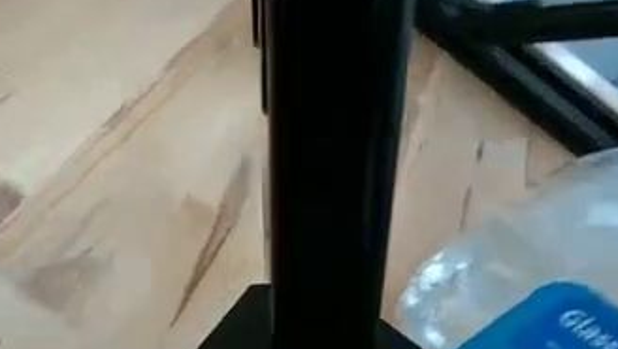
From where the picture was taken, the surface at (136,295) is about 23.0cm away.
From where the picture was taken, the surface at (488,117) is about 44.8cm away.
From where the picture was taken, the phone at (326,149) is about 5.9cm away.
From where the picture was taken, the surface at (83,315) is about 21.2cm away.
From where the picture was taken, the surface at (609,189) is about 22.7cm away.
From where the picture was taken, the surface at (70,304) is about 21.2cm away.
